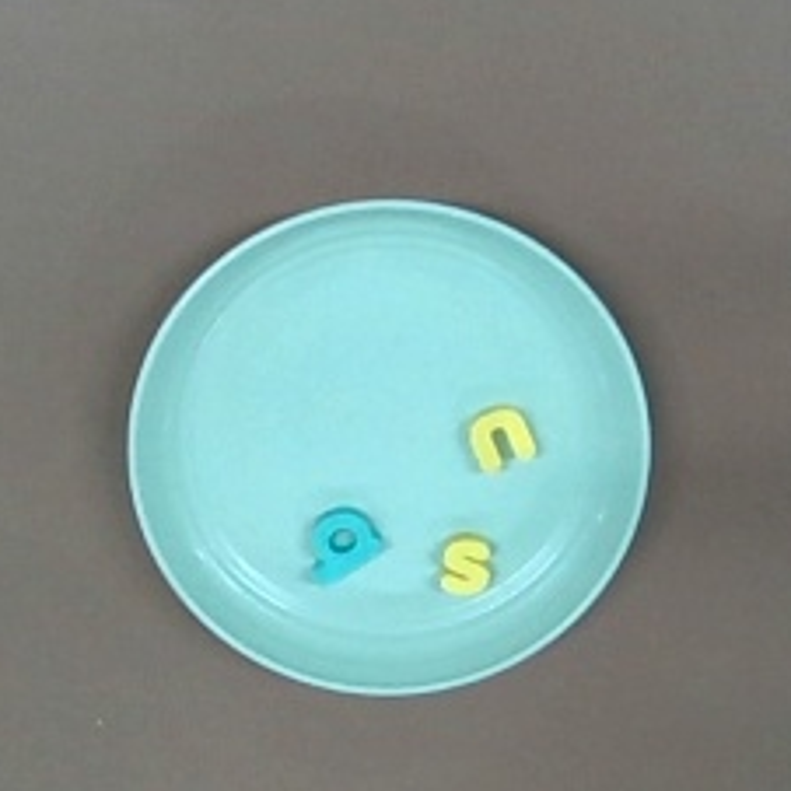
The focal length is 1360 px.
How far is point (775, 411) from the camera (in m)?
0.540
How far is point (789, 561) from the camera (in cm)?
55.9
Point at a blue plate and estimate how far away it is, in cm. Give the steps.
Location: (390, 421)
Edge pixels: (131, 446), (649, 446)
Span in pixels = 649 - 131 = 518 px
Actual span ≈ 19.7 cm
Depth = focal length × actual span / span in pixels = 1360 × 19.7 / 518 = 51.7 cm
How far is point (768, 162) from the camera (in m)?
0.510
